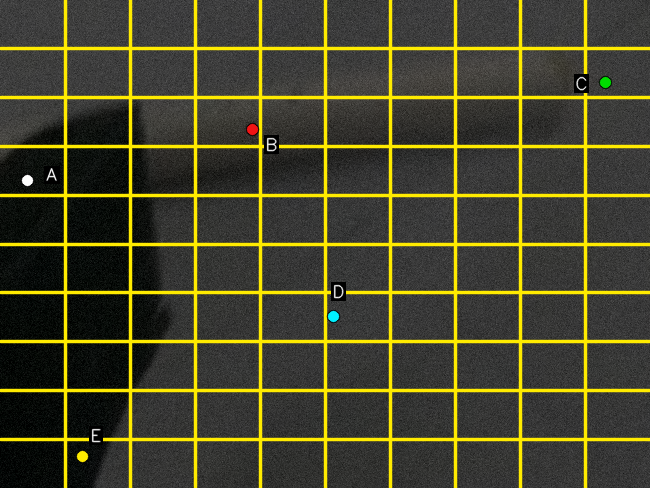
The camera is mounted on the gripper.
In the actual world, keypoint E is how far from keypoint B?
about 7.8 centimetres

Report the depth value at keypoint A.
about 9.3 centimetres

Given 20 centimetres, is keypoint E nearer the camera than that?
yes

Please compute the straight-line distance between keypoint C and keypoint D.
about 7.0 centimetres

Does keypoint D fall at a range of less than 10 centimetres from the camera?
no

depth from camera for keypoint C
about 17.1 centimetres

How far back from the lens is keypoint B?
about 15.7 centimetres

